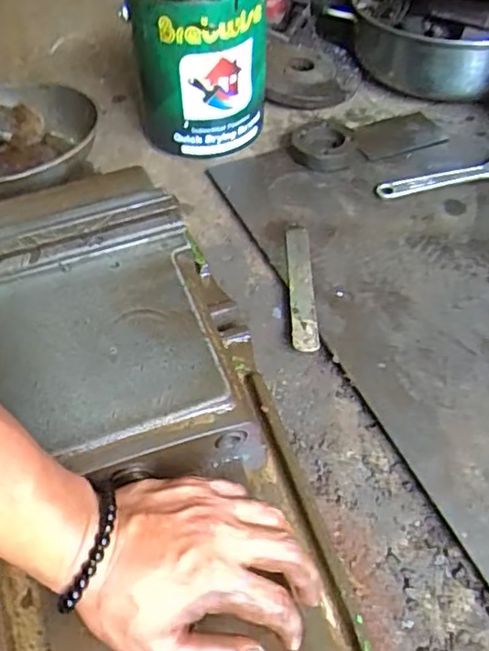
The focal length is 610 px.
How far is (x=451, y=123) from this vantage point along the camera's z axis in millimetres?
855

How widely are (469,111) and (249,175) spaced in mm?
333

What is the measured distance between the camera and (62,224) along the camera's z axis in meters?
0.523

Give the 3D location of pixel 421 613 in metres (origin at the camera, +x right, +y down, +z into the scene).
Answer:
(0.128, 0.210, 0.452)

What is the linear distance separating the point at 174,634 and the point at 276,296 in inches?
15.39

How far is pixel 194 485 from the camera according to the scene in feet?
1.175

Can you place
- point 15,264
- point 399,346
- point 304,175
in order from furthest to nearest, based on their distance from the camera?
point 304,175 → point 399,346 → point 15,264

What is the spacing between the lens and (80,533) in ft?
1.036

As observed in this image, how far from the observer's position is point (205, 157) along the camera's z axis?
2.647ft

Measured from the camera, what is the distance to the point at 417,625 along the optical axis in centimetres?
44.7

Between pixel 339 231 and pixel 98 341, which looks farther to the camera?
pixel 339 231

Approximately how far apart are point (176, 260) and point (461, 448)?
0.285m

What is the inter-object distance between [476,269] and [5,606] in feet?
1.792

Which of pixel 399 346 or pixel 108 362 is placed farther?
pixel 399 346

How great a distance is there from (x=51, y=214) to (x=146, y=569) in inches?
13.33

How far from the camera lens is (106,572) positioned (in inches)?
12.22

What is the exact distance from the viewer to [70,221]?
52.5cm

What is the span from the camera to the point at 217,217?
2.411 ft

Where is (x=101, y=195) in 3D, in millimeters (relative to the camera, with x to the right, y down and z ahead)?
(-132, -119, 550)

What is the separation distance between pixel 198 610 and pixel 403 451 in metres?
0.264

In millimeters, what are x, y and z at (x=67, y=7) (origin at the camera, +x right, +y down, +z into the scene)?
(-320, -573, 1077)

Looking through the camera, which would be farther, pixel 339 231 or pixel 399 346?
pixel 339 231

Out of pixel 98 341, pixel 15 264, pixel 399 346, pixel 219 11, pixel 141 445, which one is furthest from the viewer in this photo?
pixel 219 11
